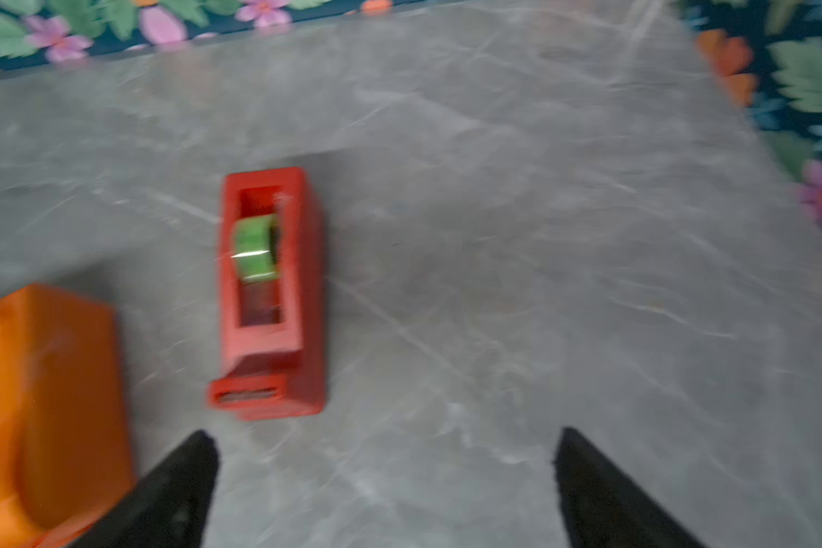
Input: How far to the left or right of where the gripper is pointing is the red tape dispenser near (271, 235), in metres?
Output: 0.068 m left
Input: Forward distance along the tool axis, fingertips to the red tape dispenser, in metres?
Output: ~0.152 m
